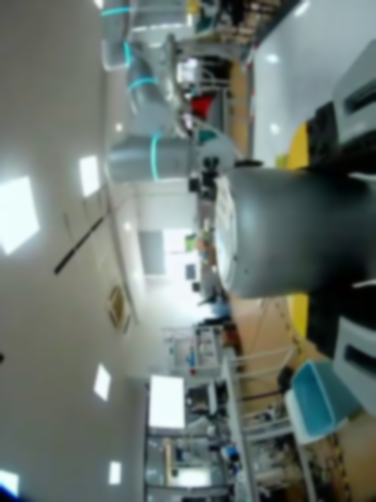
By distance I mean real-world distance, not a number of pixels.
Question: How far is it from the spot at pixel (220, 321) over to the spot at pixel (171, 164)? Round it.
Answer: ~5.1 meters

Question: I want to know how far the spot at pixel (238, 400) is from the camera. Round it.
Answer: ~1.3 meters

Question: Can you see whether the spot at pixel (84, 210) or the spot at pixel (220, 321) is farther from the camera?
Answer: The spot at pixel (220, 321)

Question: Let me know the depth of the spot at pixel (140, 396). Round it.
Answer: ~4.4 meters

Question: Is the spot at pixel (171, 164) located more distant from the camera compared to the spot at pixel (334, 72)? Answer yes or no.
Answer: Yes

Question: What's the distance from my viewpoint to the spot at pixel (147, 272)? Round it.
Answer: ~5.8 meters

